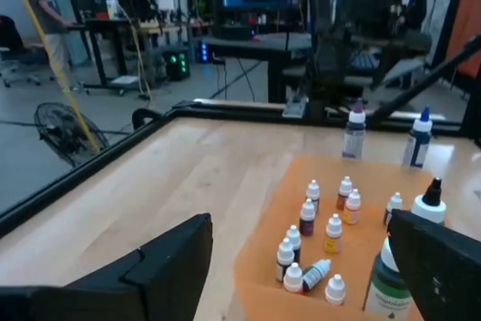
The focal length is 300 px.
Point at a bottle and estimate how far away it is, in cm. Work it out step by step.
Location: (419, 136)
Edges: (409, 134), (430, 139)
Size in pixels = √((430 - 409)² + (139 - 134)²) = 22 px
Physical size ≈ 3.5 cm
Distance from the camera = focal length × physical size / size in pixels = 300 × 3.5 / 22 = 47.7 cm
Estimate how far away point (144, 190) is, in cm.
46.6
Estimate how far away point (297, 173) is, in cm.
43.0
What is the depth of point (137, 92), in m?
3.64
